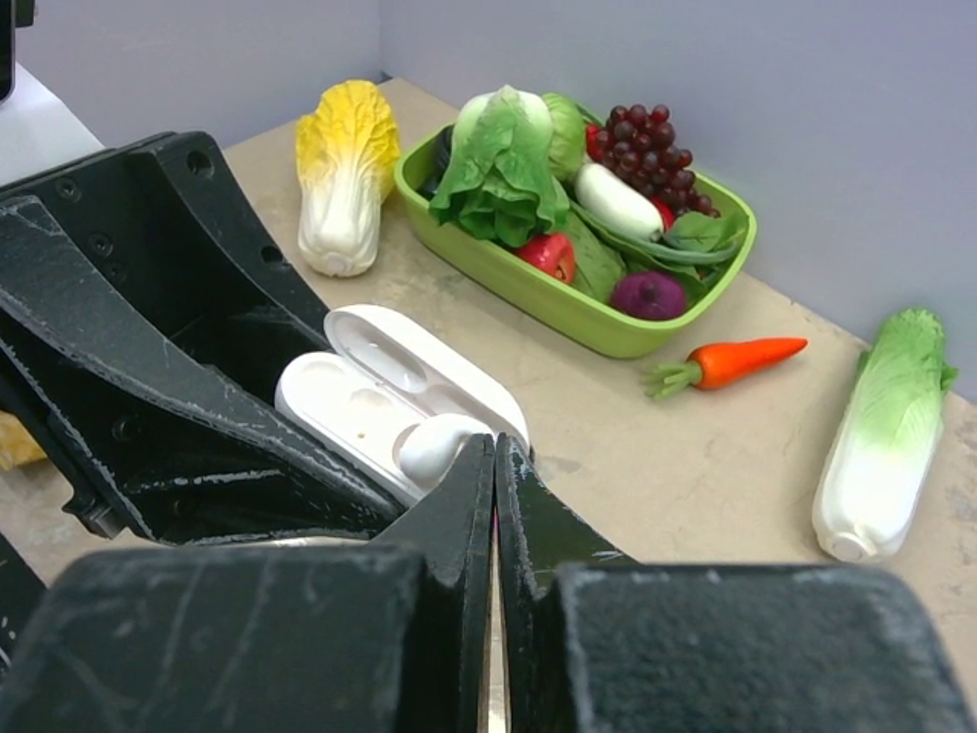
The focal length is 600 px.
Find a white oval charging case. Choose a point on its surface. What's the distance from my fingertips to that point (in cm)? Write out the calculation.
Where the fingertips would meet: pixel (494, 448), depth ≈ 14.9 cm
White oval charging case: pixel (391, 377), depth ≈ 16.6 cm
Forward = object depth - fingertip depth = 16.6 - 14.9 = 1.7 cm
Right of the fingertips ≈ -2.9 cm
Down from the fingertips ≈ -1.7 cm
Straight-line distance = sqrt(forward^2 + right^2 + down^2) = sqrt(1.7^2 + (-2.9)^2 + (-1.7)^2) = 3.8 cm
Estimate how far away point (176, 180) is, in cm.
16.4
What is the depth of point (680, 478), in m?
0.533
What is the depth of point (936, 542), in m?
0.529
